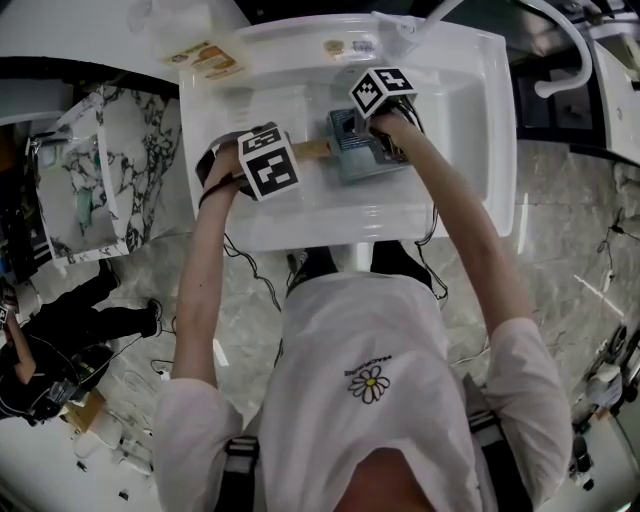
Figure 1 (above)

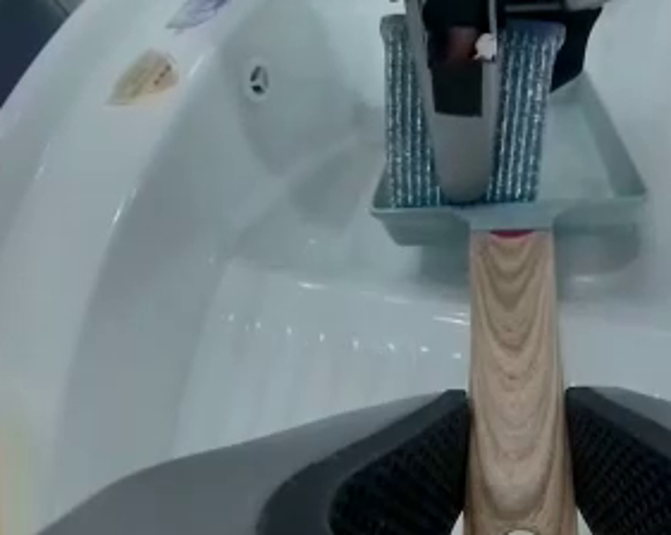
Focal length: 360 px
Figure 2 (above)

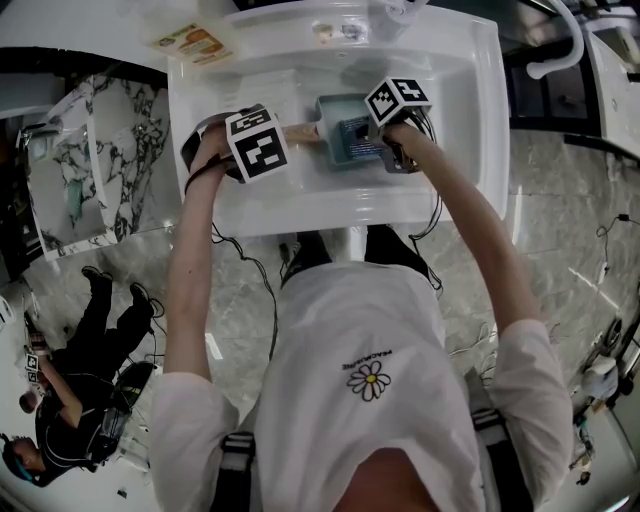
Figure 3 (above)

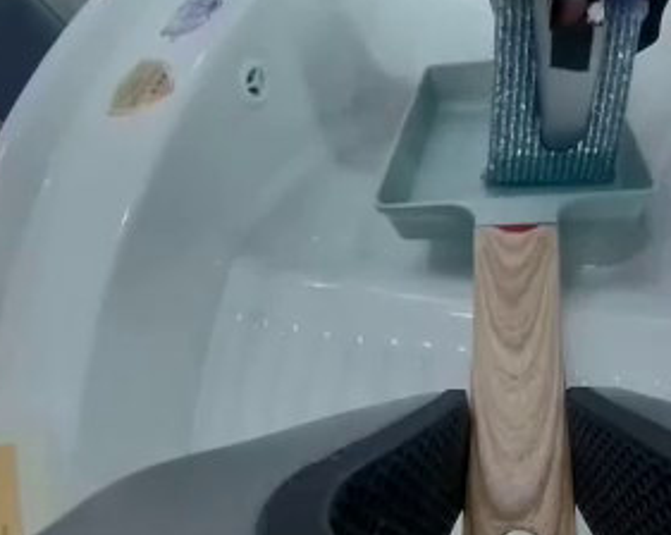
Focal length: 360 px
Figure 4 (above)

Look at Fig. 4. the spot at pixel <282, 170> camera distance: 254 mm.
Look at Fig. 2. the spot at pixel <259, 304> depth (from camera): 200 mm.
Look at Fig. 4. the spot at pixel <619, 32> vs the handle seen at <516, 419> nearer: The handle seen at <516, 419>.
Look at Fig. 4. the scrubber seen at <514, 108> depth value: 160 mm.
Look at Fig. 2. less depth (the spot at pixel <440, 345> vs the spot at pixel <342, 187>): The spot at pixel <440, 345>.
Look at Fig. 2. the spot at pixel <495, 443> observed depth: 99 mm.
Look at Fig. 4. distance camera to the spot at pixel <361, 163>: 276 mm.
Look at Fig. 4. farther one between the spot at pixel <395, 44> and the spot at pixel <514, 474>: The spot at pixel <395, 44>.
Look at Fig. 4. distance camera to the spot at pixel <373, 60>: 300 mm.
